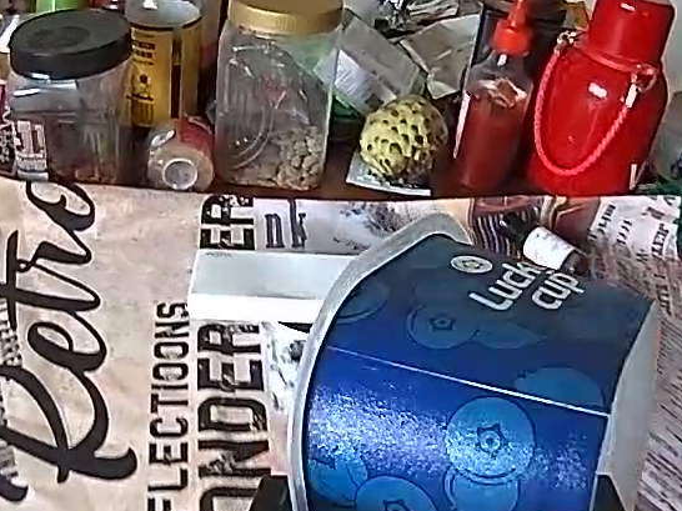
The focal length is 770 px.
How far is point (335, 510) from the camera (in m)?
0.105
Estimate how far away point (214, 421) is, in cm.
42.5
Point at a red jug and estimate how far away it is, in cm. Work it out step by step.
Location: (600, 100)
Edge pixels: (540, 82), (665, 100)
Apparent size = √((665 − 540)² + (100 − 82)²) = 126 px
Physical size ≈ 10.4 cm
Distance = focal length × physical size ÷ apparent size = 770 × 10.4 ÷ 126 = 63.6 cm
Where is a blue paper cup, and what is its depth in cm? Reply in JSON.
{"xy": [469, 399], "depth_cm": 10.4}
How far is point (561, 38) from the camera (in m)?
0.613
